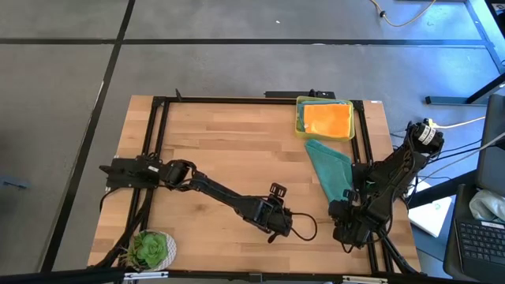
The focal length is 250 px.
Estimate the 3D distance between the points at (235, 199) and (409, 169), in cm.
48.4
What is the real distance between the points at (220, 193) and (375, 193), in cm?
46.1
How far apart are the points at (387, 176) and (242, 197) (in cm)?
52.8
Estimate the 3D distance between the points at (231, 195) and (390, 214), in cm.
45.6
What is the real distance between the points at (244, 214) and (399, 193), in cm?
43.8
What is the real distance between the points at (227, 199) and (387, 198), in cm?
45.3
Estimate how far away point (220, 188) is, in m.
0.719
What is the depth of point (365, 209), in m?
0.740
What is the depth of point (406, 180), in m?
0.682
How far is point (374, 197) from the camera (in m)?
0.733
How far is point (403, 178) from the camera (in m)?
0.684
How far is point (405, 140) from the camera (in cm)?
70.8
